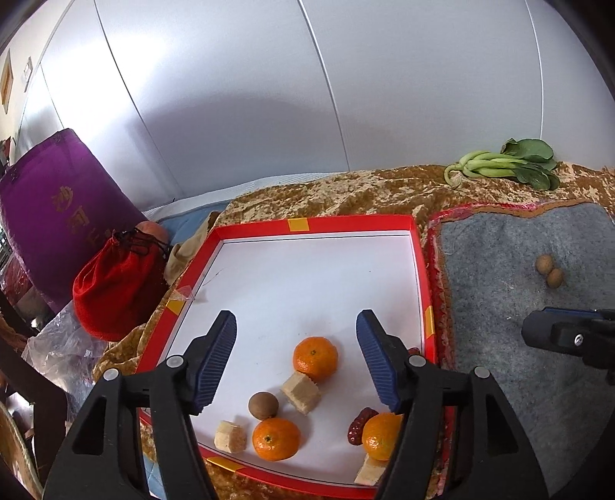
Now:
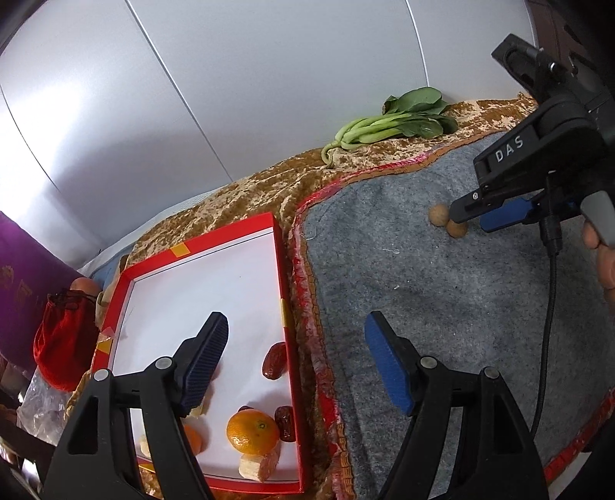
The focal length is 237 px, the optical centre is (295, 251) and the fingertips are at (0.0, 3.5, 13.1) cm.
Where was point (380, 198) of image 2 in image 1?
[502, 234]
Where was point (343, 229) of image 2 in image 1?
[474, 253]
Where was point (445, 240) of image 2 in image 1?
[544, 288]
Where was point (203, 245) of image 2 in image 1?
[327, 227]
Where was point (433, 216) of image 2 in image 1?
[541, 263]
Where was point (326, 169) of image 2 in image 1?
[453, 189]
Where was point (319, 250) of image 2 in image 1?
[455, 267]
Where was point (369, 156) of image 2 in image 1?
[489, 190]
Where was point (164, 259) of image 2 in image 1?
[273, 229]
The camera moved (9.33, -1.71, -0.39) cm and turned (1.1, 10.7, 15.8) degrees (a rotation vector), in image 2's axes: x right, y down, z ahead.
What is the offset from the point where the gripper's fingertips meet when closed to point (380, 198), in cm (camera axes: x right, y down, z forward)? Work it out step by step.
In image 1: (502, 234)
Lens distortion: too large to triangulate
Depth ~ 23.8 cm
Right of the camera ~ 9.0 cm
Down from the camera ~ -5.7 cm
Offset = (right, down, depth) - fingertips = (9.0, -5.7, 23.8) - (0.0, 3.5, 13.1) = (9.0, -9.2, 10.7) cm
Is that point where the fingertips would close? no
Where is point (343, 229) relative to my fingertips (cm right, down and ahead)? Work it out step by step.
In image 1: (474, 253)
Lens distortion: too large to triangulate
Depth ~ 23.0 cm
Right of the camera = (x - centre x) * depth / focal length = (343 - 295) * 23.0 / 237 = 4.7 cm
Down from the camera = (y - centre y) * depth / focal length = (229 - 251) * 23.0 / 237 = -2.1 cm
Offset = (right, down, depth) - fingertips = (4.7, -2.1, 23.0) - (0.0, 3.5, 13.1) = (4.7, -5.6, 9.9) cm
Is that point where the fingertips would close? no
